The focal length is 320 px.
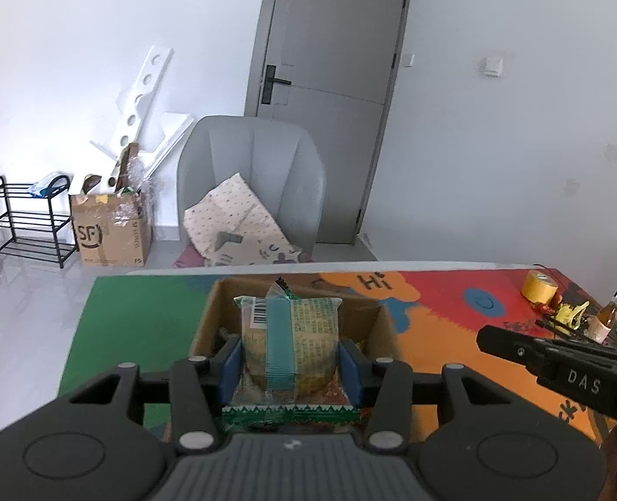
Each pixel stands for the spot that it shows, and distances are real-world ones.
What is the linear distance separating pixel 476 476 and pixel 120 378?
0.094 meters

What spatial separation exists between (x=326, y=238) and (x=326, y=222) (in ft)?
0.398

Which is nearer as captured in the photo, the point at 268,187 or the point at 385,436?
the point at 385,436

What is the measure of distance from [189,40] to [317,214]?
4.116ft

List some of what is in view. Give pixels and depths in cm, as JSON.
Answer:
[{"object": "closed grey door", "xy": [320, 87], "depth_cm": 172.3}, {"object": "grey armchair", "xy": [251, 169], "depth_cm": 102.6}, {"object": "black shoe rack", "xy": [25, 221], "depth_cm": 147.0}]

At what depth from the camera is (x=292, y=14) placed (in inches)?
57.42

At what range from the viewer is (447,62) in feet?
4.379

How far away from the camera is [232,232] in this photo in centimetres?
94.9

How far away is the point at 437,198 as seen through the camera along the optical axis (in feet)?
4.893

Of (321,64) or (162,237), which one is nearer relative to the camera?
(321,64)

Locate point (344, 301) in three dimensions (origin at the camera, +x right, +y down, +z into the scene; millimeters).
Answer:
(34, 47, 293)

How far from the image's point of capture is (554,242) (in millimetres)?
870

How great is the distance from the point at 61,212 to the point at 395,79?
216.8cm

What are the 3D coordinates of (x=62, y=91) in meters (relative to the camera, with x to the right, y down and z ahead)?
(-1.346, -0.923, 1.250)

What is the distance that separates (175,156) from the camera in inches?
63.31

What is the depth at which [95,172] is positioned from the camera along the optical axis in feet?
4.426

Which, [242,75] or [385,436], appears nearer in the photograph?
[385,436]

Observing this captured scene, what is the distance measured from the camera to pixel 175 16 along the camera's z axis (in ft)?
4.214
